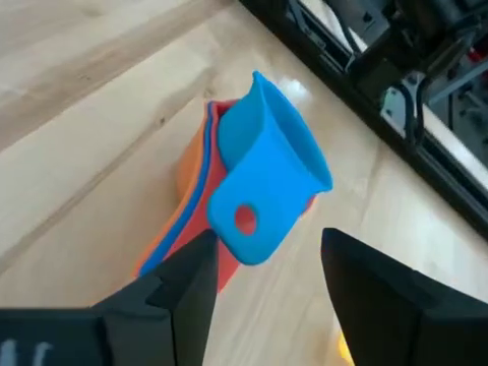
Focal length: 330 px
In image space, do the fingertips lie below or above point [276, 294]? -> In the frame, the fingertips are above point [276, 294].
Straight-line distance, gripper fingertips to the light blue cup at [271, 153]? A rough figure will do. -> 3 cm in a straight line.
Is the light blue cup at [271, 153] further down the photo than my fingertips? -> No.
